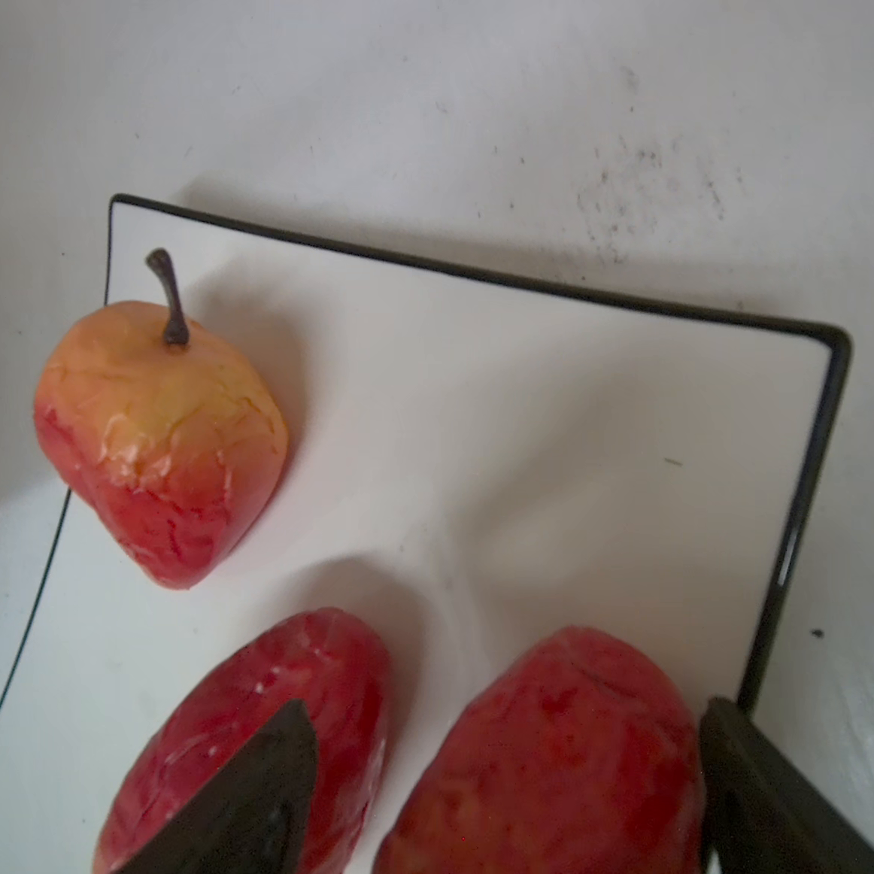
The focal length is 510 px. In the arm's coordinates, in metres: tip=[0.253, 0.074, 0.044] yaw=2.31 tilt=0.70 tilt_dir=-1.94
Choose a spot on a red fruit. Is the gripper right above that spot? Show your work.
Red fruit: at (558, 800)
Spot straight below the gripper: (501, 728)
Error right in the picture ~ 0.014 m
Error up in the picture ~ -0.004 m
Picture right, in the arm's axes = (cos(yaw), sin(yaw)) = (cos(2.31), sin(2.31)) = (-0.674, 0.739)
Picture up, in the arm's axes = (-sin(yaw), cos(yaw)) = (-0.739, -0.674)
Move = error right * picture right + error up * picture up = 0.014 * (-0.674, 0.739) + (-0.004) * (-0.739, -0.674) = (-0.006, 0.013) m
New position = tip + move = (0.253, 0.074) + (-0.006, 0.013) = (0.247, 0.087) m
Length of the move = sqrt((-0.006)**2 + 0.013**2) = 0.014 m
Lined up (within 0.02 m)? 0.014 < 0.02, so yes
